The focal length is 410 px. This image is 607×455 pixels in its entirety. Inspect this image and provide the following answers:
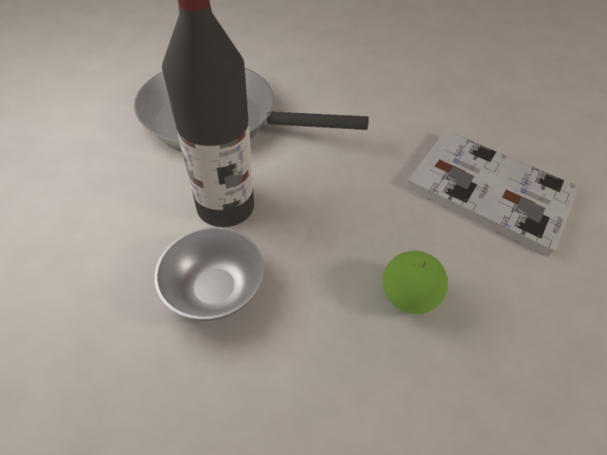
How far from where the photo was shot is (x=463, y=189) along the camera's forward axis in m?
0.644

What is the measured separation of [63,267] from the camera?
544 millimetres

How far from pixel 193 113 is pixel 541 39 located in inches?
37.71

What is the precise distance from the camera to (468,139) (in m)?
0.751

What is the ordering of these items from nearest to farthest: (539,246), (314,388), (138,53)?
(314,388)
(539,246)
(138,53)

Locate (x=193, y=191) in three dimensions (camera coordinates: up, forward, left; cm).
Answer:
(5.0, 56.1, 15.1)

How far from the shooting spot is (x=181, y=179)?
2.144 feet

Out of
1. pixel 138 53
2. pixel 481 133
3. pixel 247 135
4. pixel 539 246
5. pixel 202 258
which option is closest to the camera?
pixel 247 135

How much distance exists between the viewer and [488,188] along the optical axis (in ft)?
2.125

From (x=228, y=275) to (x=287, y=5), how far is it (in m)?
0.809

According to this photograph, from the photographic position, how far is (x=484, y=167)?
0.678 metres

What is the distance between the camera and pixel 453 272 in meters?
0.570

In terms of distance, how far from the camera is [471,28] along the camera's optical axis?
40.05 inches

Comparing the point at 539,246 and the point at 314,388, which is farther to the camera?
the point at 539,246

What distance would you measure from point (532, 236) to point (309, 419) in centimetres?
40.9

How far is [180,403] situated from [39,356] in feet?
0.582

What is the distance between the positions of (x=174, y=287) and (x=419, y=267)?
1.002 ft

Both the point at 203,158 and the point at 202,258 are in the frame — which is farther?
the point at 202,258

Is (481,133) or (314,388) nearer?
(314,388)

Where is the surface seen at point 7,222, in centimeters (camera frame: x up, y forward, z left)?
(0.7, 58.5, 42.4)

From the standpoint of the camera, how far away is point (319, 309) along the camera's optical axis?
525mm

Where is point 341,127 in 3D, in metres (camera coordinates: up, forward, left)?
(0.164, 0.670, -0.062)

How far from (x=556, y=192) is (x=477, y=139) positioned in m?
0.169
